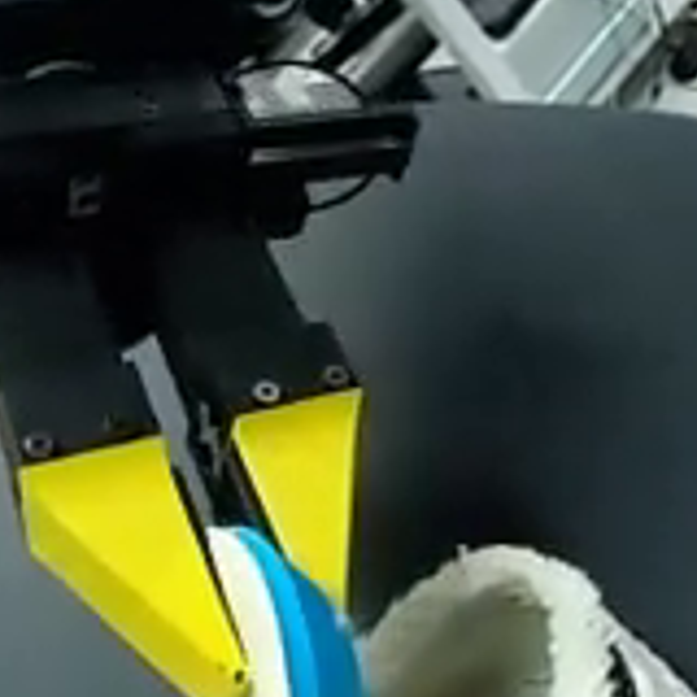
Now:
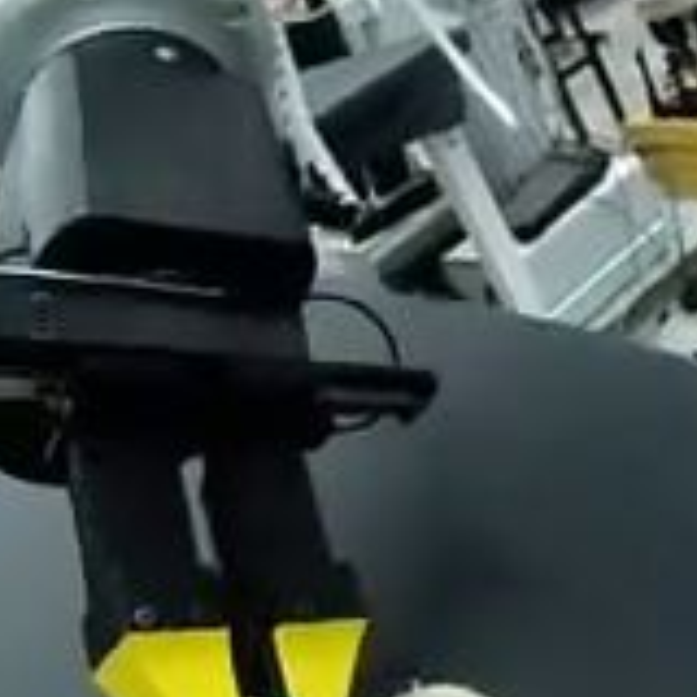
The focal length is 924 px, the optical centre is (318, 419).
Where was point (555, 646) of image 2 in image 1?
[623, 468]
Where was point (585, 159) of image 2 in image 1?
out of view
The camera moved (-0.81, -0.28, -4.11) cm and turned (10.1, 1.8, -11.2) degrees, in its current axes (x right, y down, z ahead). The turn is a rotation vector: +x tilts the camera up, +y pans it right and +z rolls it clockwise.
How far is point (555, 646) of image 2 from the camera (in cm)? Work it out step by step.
In image 1: (623, 468)
Lens distortion: too large to triangulate
Estimated depth ≈ 24.0 cm
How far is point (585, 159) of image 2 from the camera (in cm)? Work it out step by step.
In image 1: out of view, so can't triangulate
Estimated depth ≈ 182.1 cm
